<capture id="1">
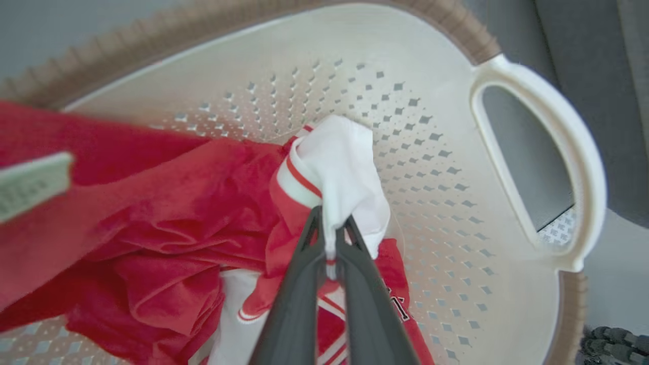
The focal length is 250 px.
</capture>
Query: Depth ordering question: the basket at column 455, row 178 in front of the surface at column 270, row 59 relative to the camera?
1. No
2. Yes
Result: 1. No
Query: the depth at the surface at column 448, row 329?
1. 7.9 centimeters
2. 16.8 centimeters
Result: 2. 16.8 centimeters
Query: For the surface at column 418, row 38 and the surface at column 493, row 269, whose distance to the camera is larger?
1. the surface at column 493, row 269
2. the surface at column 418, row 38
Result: 1. the surface at column 493, row 269
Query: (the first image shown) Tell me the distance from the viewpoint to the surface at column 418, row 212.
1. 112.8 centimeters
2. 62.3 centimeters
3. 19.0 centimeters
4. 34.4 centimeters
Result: 3. 19.0 centimeters
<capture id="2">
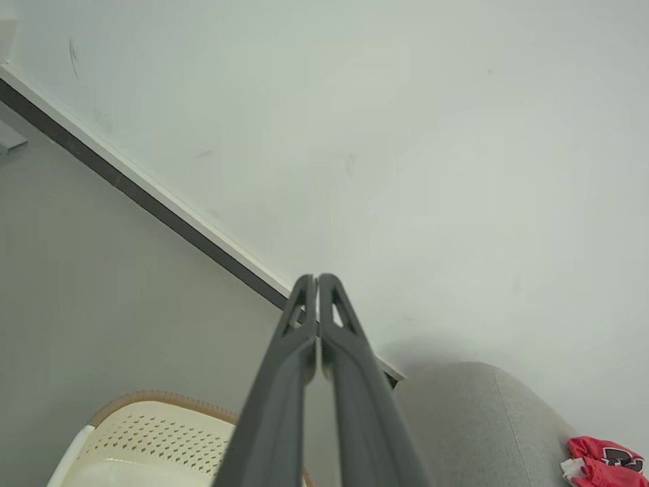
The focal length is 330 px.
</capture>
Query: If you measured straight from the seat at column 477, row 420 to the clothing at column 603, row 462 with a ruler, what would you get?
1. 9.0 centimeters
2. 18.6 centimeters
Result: 2. 18.6 centimeters
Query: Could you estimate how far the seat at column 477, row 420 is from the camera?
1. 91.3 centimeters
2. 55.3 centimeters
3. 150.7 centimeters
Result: 2. 55.3 centimeters
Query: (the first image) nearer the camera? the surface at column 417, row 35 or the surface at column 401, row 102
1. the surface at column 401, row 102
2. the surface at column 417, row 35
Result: 2. the surface at column 417, row 35
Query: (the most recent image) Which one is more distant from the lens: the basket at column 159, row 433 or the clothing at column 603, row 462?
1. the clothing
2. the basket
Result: 1. the clothing
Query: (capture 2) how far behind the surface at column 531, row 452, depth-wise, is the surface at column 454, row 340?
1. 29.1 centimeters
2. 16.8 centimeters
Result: 1. 29.1 centimeters
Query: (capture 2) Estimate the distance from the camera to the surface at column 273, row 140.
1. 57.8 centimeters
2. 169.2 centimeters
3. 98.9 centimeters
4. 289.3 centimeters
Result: 1. 57.8 centimeters
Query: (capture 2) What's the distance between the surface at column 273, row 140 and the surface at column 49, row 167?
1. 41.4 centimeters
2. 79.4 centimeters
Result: 1. 41.4 centimeters
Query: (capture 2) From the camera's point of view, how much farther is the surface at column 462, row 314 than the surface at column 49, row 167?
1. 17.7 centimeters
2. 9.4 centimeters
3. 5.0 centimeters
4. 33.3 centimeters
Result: 1. 17.7 centimeters
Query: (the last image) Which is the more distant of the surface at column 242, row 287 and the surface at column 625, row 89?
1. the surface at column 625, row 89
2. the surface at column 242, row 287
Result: 2. the surface at column 242, row 287
